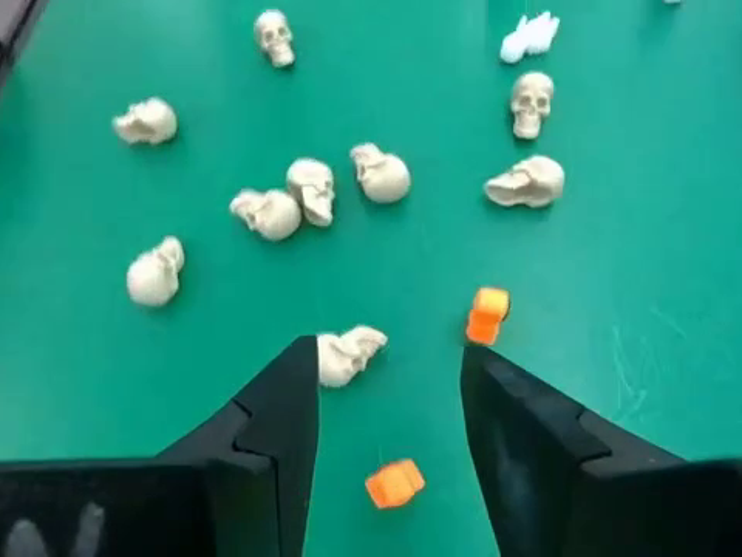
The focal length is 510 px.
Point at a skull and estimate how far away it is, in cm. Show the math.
Position in the image: (348, 355)
Edge pixels: (351, 329), (353, 376)
Span in pixels = √((353 − 351)² + (376 − 329)²) = 47 px
Physical span ≈ 1.9 cm
Distance = focal length × physical span ÷ span in pixels = 510 × 1.9 ÷ 47 = 20.6 cm
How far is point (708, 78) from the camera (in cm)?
25.6
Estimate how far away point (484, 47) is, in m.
0.278
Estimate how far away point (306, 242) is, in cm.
23.9
